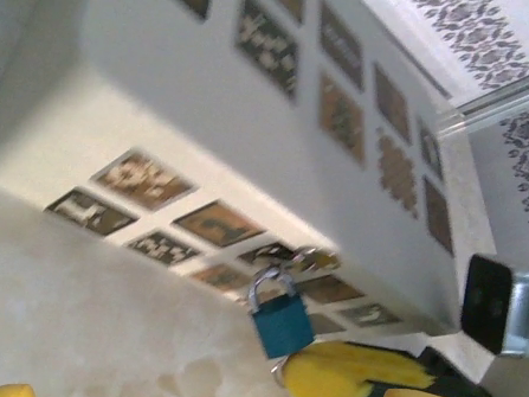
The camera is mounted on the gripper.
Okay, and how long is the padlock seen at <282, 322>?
4.0 cm

